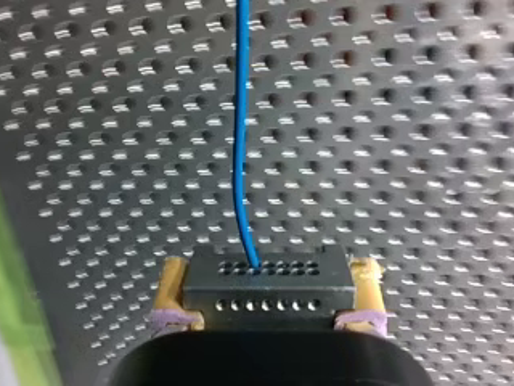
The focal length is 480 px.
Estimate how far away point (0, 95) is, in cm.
27.1
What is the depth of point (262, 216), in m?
0.29
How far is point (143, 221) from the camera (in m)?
0.31
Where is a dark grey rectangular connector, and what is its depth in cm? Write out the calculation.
Pixel: (286, 295)
Opposite edges: (183, 287), (354, 287)
Apparent span = 354 − 183 = 171 px
True span ≈ 3.9 cm
Depth = focal length × true span ÷ apparent span = 480 × 3.9 ÷ 171 = 10.9 cm
